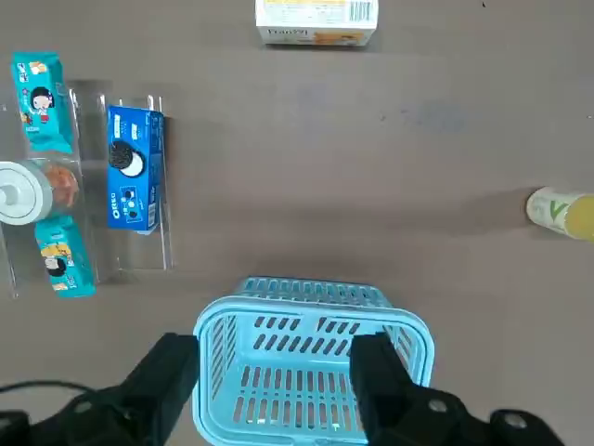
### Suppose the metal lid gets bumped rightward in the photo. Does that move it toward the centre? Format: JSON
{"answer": "yes"}

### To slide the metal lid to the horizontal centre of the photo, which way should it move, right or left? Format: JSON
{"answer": "right"}

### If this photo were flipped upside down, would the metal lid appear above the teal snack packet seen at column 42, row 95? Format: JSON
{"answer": "yes"}

